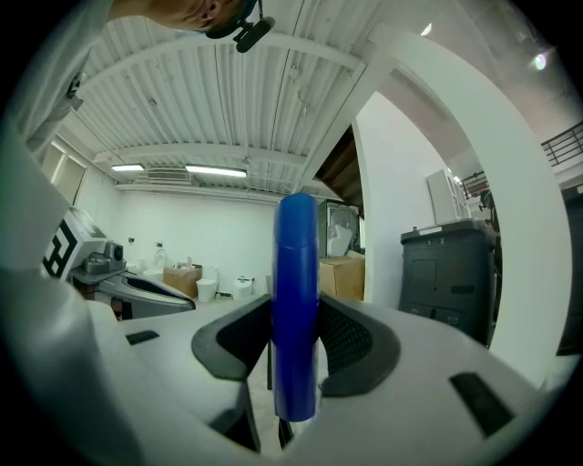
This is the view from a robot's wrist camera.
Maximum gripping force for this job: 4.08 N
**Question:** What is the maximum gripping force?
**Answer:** 4.08 N

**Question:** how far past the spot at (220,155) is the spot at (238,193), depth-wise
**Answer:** 3.4 ft.

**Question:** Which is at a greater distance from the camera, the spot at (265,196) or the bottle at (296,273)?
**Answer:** The spot at (265,196).

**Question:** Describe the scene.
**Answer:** A gripper with dark fingertips holds a blue cylindrical object upright in a white-walled room with a ribbed ceiling. Cardboard boxes and other items sit toward the back, and a large dark container stands on the right. Part of a person's face is visible at the top.

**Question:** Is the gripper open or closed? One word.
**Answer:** Closed

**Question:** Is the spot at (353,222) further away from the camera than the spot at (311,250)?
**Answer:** Yes.

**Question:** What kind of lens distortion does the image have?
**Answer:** Strong fisheye distortion with dark corners

